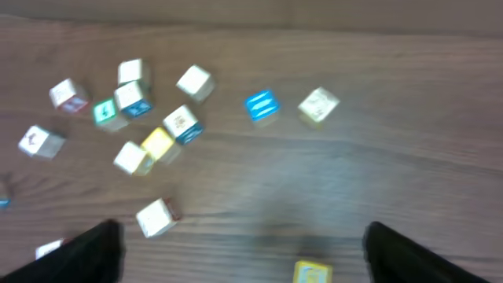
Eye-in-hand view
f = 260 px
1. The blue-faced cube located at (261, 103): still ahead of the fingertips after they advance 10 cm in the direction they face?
yes
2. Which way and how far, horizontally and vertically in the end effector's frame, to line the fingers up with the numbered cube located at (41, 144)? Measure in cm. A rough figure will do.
left 27, then down 7
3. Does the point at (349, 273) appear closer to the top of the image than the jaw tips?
no
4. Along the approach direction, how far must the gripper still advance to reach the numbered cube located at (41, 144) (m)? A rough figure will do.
0.22
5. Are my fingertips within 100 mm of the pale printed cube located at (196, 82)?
no
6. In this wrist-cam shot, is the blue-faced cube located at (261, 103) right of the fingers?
yes
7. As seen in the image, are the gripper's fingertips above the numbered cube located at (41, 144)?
no
